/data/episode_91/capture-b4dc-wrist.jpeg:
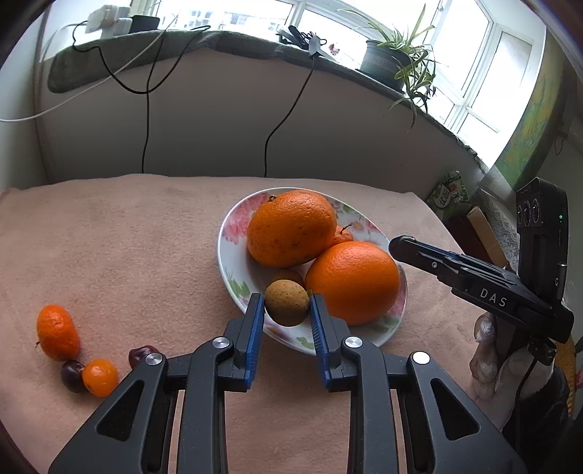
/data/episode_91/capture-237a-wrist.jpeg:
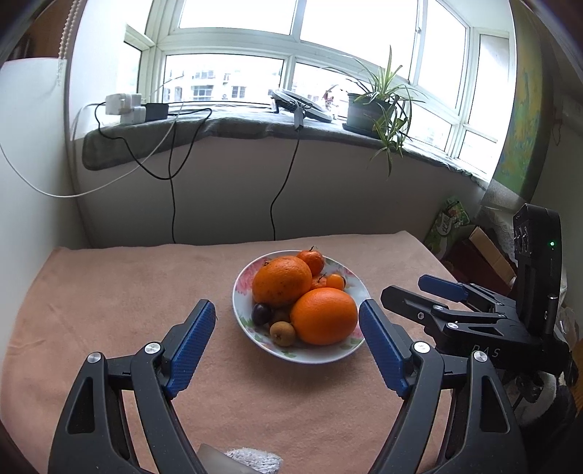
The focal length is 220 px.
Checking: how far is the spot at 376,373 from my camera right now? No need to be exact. 22 cm
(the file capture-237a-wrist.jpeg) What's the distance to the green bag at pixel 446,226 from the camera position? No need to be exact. 72 cm
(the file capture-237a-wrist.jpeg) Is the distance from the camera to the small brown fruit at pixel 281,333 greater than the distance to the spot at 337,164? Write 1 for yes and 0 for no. 0
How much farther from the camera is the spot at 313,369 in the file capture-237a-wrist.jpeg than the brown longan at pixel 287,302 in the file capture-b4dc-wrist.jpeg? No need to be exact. 11 cm
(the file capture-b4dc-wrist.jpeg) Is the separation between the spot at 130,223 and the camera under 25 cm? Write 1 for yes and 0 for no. 1
